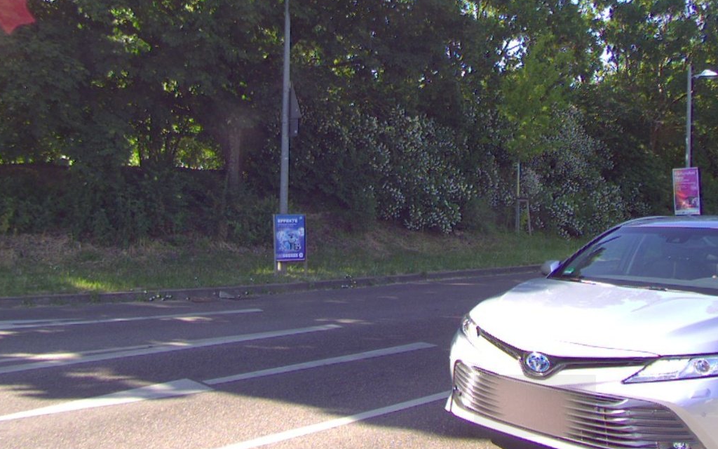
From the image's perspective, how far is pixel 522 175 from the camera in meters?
26.4

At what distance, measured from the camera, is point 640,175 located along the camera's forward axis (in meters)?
30.4

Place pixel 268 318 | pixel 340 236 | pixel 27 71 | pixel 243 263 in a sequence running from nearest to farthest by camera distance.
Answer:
pixel 268 318, pixel 27 71, pixel 243 263, pixel 340 236

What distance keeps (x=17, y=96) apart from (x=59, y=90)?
72cm

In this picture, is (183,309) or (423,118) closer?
(183,309)

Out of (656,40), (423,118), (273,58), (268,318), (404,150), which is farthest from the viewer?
(656,40)

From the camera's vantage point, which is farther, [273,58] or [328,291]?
[273,58]

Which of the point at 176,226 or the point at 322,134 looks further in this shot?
the point at 322,134

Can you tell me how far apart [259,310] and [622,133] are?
24.7 meters

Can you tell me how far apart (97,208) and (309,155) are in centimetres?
660

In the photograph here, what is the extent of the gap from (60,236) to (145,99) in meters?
3.16

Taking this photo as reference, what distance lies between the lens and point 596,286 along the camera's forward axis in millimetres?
4784

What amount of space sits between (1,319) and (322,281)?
5.90 m

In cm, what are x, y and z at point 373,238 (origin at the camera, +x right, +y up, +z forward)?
(35, -34, 1856)

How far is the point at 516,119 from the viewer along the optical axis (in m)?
23.2

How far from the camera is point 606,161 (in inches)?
1192

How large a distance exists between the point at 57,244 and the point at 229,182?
4.53m

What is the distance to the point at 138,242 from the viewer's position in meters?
14.2

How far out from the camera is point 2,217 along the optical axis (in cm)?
1299

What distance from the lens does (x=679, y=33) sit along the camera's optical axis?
2763 centimetres

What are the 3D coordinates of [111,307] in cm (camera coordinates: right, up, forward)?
(-356, -116, 978)

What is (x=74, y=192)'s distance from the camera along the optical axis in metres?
13.9

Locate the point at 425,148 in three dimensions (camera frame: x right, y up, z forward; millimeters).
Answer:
(2007, 2252, 21641)
